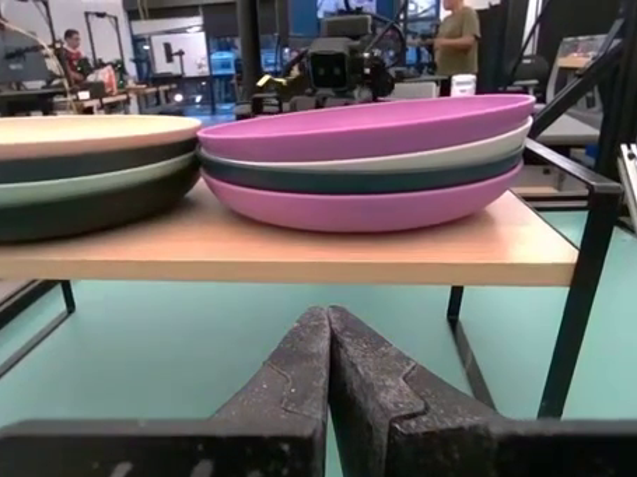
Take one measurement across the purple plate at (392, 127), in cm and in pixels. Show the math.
Real span ≈ 15.8 cm
Edges: (206, 148), (529, 113)
Apparent span = √((529 − 206)² + (148 − 113)²) = 325 px
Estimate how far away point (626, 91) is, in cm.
58.2
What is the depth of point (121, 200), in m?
0.241
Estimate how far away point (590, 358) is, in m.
0.353
